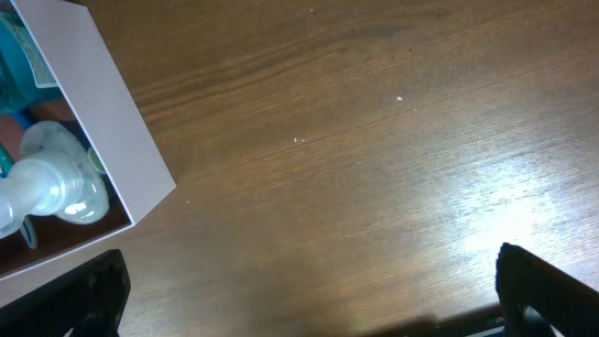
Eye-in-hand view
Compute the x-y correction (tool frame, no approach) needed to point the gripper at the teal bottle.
Left: 192 mm and up: 11 mm.
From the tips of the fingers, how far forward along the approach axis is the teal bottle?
~149 mm.
